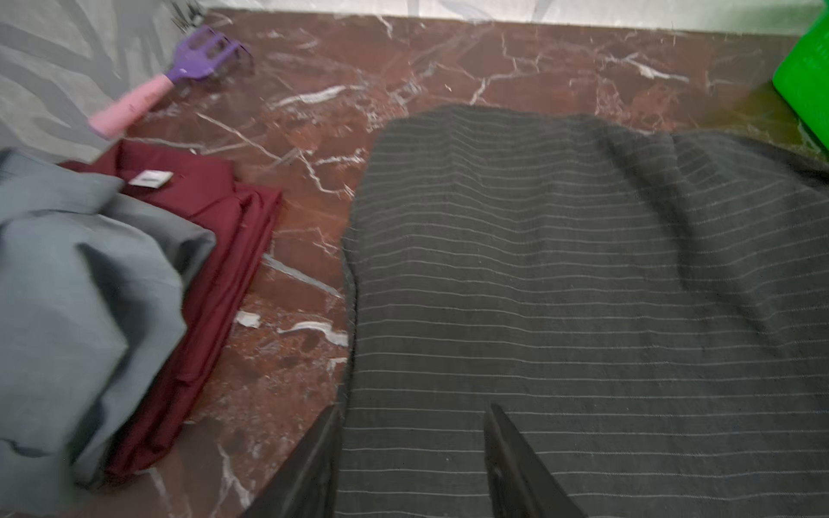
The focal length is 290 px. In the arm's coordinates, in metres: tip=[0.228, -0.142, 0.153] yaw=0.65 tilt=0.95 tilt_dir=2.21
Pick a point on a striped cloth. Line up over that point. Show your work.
Striped cloth: pixel (588, 270)
Going straight down, the gripper lands at: (406, 423)
Offset right in the picture ~ 0.164 m
Offset up in the picture ~ 0.113 m
Picture right, in the arm's axes = (cos(yaw), sin(yaw)) = (cos(0.65), sin(0.65)) = (0.796, 0.605)
Picture up, in the arm's axes = (-sin(yaw), cos(yaw)) = (-0.605, 0.796)
Move = offset right * picture right + offset up * picture up = 0.164 * (0.796, 0.605) + 0.113 * (-0.605, 0.796) = (0.062, 0.189) m
Target = tip + move = (0.228, -0.142) + (0.062, 0.189) = (0.290, 0.047) m
Length of the move = sqrt(0.062**2 + 0.189**2) = 0.199 m
Lined up to begin with (within 0.02 m)? 0.199 >= 0.02, so no
